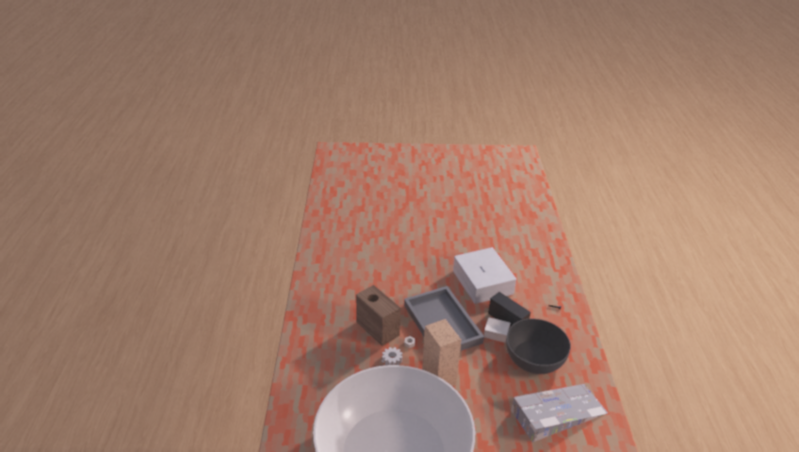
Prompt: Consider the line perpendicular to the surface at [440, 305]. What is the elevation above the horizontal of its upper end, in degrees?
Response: 90

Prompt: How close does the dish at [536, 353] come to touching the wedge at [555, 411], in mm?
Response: 29

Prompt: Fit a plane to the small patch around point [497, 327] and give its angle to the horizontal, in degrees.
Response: 1

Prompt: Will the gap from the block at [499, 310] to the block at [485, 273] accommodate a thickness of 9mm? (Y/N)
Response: Y

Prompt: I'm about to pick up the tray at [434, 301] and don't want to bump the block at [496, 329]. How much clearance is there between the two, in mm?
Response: 8

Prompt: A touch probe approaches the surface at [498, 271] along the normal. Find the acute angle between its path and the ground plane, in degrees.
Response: 90

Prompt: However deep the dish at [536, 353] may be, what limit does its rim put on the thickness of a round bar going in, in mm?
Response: 100

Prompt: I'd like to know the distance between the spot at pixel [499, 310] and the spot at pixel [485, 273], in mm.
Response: 85

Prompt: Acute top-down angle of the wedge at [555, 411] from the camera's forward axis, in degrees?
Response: 66

